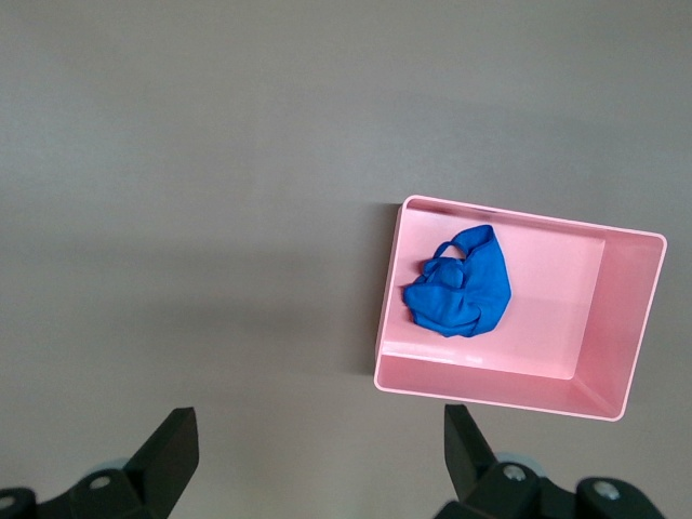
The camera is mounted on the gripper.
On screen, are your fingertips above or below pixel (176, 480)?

The fingertips appear above pixel (176, 480) in the picture.

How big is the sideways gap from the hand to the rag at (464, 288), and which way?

Estimate: 17.1 centimetres to the right.

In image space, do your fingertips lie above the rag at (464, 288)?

No.

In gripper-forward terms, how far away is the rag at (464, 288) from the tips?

Roughly 39.8 centimetres.

